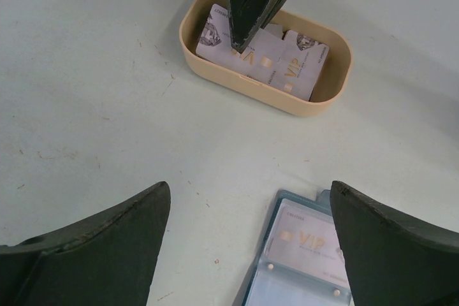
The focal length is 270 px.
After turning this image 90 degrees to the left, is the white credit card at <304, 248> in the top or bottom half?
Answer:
top
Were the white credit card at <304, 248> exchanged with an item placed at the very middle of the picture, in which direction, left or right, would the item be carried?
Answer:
right
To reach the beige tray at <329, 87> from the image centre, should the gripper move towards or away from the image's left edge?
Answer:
away from
